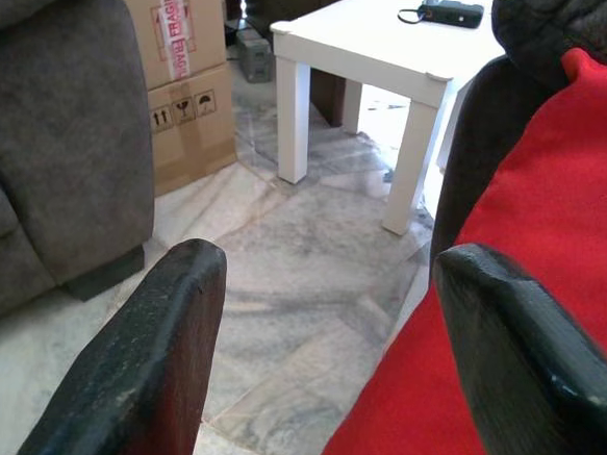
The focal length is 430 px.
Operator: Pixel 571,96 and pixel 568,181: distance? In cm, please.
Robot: I get 5.5 cm.
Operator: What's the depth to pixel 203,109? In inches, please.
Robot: Estimated at 35.8 in.
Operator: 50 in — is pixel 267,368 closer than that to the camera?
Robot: Yes
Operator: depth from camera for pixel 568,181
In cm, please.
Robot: 27.0 cm, roughly.
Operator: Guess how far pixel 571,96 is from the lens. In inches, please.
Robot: It's 10.7 in away.
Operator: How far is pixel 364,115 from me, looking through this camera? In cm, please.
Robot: It's about 117.0 cm away.
